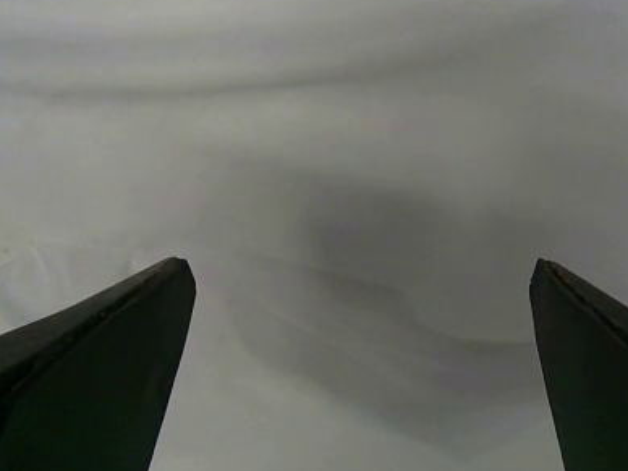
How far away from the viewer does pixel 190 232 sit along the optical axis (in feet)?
0.771

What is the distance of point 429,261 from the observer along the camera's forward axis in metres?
0.218

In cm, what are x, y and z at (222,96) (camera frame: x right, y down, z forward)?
(-3.0, -4.6, 21.1)

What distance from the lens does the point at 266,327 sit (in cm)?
24.5

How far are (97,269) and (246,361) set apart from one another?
66 millimetres

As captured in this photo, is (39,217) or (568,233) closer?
(568,233)

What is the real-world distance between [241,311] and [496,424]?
0.106m

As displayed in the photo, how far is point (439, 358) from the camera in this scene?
233 millimetres

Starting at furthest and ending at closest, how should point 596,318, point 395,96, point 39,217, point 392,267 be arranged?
point 39,217 > point 392,267 > point 395,96 > point 596,318

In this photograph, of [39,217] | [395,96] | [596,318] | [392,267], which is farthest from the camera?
[39,217]

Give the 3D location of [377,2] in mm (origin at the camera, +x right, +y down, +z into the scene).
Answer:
(19, -70, 187)

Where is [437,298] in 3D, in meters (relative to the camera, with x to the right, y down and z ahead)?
(0.044, 0.022, 0.223)

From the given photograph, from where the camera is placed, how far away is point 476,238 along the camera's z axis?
21.0 cm

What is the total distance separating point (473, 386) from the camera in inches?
9.22

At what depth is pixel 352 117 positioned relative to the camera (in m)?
0.203

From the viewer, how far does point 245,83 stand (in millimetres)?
207

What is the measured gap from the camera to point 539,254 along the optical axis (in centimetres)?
20.7

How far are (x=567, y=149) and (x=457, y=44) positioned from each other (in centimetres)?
4.8

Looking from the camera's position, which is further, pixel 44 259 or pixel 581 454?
pixel 44 259

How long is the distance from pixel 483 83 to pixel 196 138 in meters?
0.097

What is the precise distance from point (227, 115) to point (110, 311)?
0.113m

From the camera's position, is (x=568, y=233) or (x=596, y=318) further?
(x=568, y=233)
